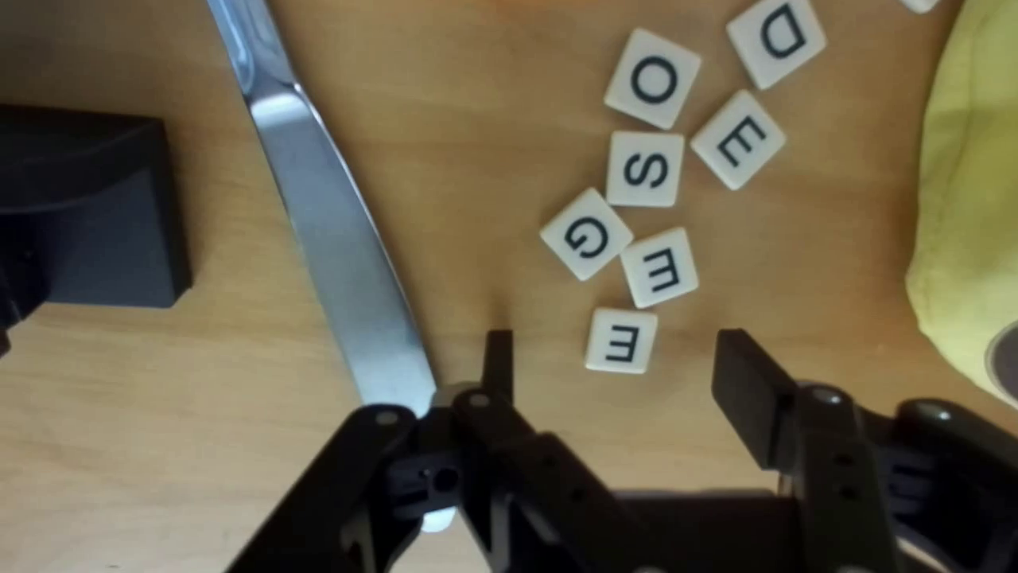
From the camera's view, relative to the tile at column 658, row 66, the yellow pouch is on the right.
The way the yellow pouch must go, vertically in the frame, to land at the tile is up.
